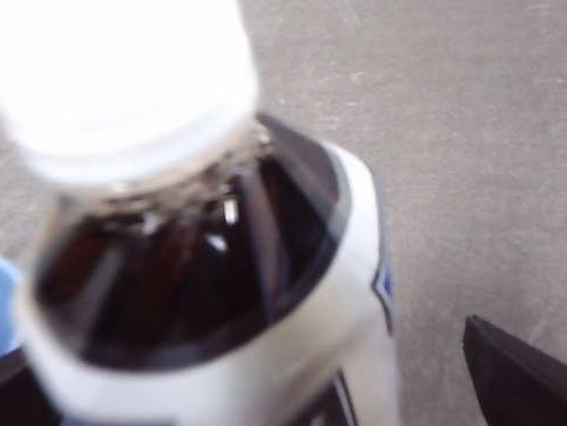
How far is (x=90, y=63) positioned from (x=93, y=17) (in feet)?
0.051

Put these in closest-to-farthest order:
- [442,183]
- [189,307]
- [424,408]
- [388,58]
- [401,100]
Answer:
[189,307] < [424,408] < [442,183] < [401,100] < [388,58]

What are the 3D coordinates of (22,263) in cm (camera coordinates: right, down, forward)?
(-16.3, 3.1, 32.3)

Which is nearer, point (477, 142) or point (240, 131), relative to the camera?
point (240, 131)

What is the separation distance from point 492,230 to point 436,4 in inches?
10.09

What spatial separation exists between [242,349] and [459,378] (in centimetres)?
19.4

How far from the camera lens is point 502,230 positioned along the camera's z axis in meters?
0.277

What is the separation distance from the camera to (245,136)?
0.212ft

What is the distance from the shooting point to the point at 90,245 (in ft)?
0.210

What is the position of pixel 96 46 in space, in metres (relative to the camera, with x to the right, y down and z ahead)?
(-0.030, -0.026, 0.081)

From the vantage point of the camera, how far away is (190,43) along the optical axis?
0.094 m

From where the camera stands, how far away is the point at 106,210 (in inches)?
2.37

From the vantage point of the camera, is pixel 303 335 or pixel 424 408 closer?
pixel 303 335

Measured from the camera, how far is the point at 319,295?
66 millimetres

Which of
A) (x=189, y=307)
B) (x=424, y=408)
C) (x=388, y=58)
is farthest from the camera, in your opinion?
(x=388, y=58)

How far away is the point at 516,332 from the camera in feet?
0.782

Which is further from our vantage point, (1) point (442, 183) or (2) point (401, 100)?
(2) point (401, 100)

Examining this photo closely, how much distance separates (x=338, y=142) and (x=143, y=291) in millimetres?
299

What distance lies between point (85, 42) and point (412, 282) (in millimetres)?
217

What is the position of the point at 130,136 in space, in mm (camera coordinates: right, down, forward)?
(-20, -10, 66)

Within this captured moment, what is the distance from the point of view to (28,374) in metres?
0.097

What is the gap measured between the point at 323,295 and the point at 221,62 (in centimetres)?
5.4

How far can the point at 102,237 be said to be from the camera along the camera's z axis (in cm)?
6.3
